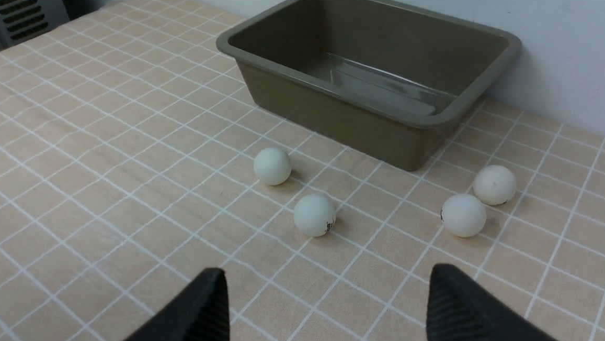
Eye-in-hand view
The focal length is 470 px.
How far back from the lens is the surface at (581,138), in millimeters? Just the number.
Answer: 546
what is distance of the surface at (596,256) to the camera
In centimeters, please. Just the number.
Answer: 42.0
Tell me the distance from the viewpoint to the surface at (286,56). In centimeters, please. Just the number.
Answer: 65.8
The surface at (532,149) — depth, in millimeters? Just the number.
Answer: 535
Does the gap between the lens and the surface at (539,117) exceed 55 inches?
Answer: nope
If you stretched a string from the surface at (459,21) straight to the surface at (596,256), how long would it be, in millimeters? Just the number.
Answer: 312
